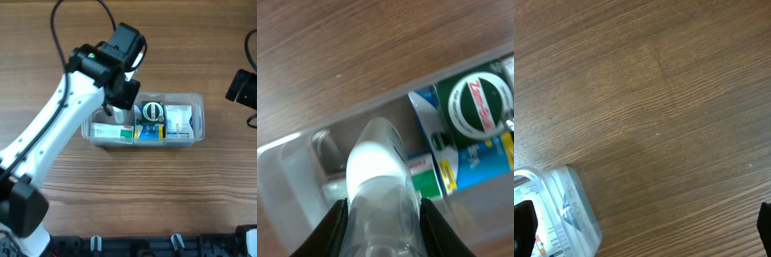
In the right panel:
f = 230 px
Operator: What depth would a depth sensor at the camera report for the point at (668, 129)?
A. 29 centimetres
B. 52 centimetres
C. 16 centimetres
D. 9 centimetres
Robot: A
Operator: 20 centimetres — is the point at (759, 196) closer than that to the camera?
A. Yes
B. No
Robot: B
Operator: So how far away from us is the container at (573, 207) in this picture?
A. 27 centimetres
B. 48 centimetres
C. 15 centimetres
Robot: A
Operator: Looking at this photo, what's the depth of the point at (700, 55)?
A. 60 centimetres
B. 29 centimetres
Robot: B
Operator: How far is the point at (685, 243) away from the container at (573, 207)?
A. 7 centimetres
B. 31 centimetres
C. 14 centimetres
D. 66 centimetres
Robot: C
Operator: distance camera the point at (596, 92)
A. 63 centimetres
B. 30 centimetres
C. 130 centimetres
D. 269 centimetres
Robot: B
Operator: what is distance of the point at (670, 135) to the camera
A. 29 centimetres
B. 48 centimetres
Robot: A
